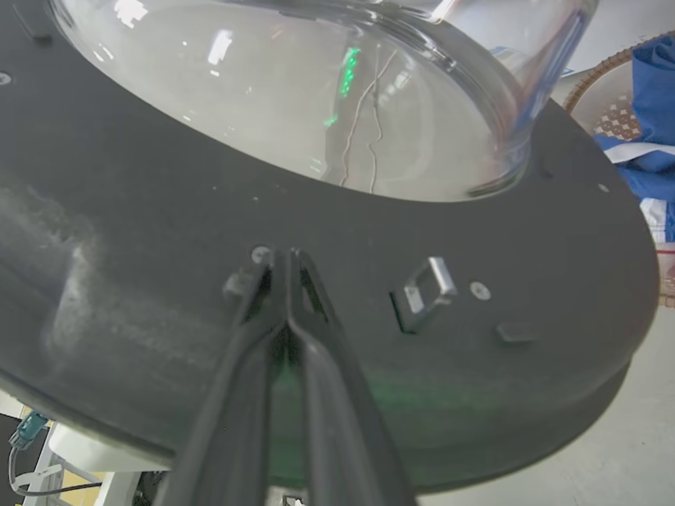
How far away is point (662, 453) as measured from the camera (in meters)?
0.491

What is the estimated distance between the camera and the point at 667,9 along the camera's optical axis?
44.5 cm

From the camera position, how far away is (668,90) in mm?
406

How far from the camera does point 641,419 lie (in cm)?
51.8

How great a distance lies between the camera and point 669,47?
387mm

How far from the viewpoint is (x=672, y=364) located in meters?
0.498

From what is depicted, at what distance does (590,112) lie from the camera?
492 mm

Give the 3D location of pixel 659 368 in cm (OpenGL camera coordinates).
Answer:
(36.4, -13.2, -50.8)

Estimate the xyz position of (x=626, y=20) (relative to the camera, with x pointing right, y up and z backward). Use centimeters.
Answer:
(32.0, 26.0, -47.6)

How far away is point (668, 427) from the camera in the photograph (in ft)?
1.613

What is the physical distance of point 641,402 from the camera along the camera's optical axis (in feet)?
1.703
